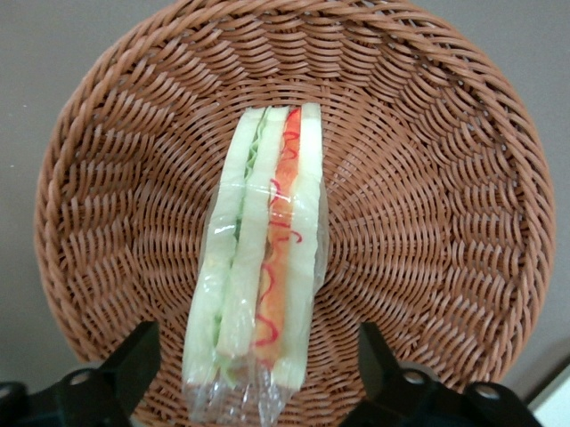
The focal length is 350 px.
From the viewpoint of this photo, the sandwich at [263, 257] is 14.2 cm away.
The vector from the sandwich at [263, 257] to the basket at [445, 221] has a length of 14.7 cm.
Between the basket at [445, 221] and the surface at [370, 405], the nearer to the camera turns out to be the surface at [370, 405].
The straight-line distance between the surface at [187, 70] and the surface at [417, 173] is 15.4 cm.
The straight-line distance between the surface at [370, 405] and the surface at [408, 109] is 17.5 cm.
The picture puts the surface at [408, 109] at a depth of 21.0 cm.
The vector from the surface at [468, 12] to the surface at [67, 203] has a length of 27.0 cm.
